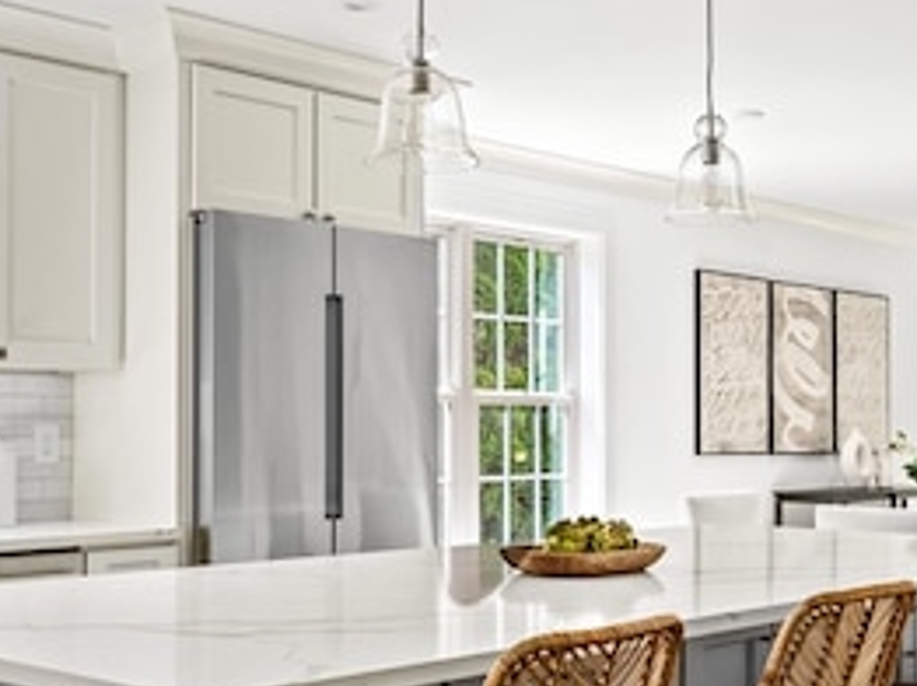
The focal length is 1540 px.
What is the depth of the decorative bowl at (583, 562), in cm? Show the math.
Endpoints: (505, 563), (662, 558)
Physical span ≈ 30.3 cm
Span in pixels = √((662 - 505)² + (563 - 558)²) = 157 px
Depth = focal length × physical span / span in pixels = 1540 × 30.3 / 157 = 297.2 cm
